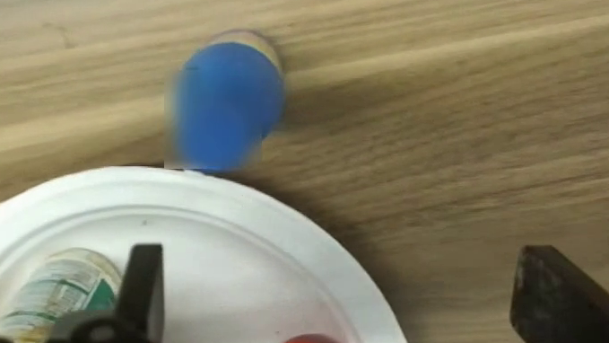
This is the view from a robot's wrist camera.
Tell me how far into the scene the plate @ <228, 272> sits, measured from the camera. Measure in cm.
Maybe 27.9 centimeters.

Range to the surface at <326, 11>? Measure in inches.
9.8 inches.

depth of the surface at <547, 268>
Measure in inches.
It's 6.0 inches away.

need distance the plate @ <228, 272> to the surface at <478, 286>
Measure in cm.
~10.5 centimeters

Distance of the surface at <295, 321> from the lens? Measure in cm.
The surface at <295, 321> sits about 28.6 centimeters away.

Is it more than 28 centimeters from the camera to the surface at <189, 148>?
No

